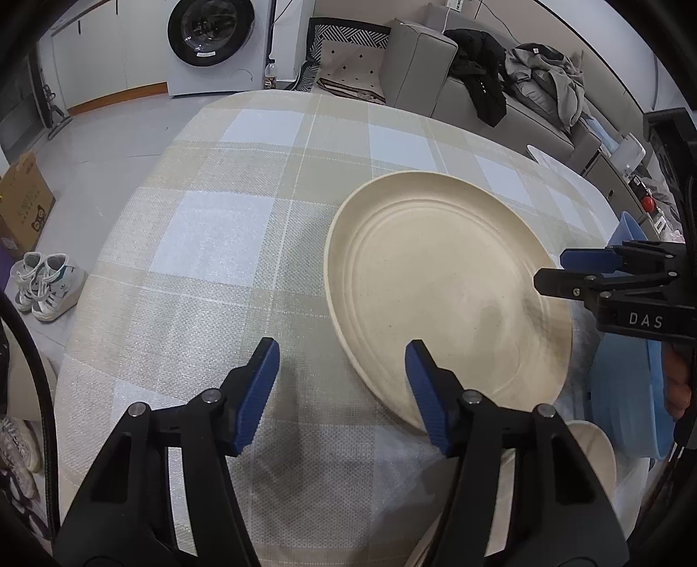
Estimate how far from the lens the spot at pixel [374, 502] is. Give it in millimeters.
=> About 111 mm.
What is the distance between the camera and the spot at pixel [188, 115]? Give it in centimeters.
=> The depth is 126.4 cm.
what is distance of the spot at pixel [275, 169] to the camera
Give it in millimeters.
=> The depth is 232 mm.
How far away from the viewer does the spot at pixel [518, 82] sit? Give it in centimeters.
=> Maybe 124.7 cm.
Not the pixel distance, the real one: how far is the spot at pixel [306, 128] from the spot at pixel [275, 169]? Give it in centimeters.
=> It's about 9.0 cm.
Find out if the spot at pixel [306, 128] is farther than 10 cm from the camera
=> Yes.
